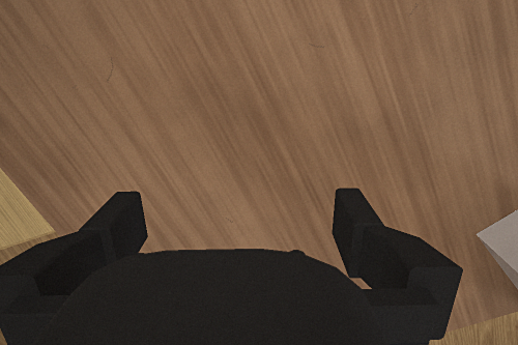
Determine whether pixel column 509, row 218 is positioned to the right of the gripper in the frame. Yep.
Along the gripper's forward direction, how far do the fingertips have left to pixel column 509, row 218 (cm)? 0.6 cm.
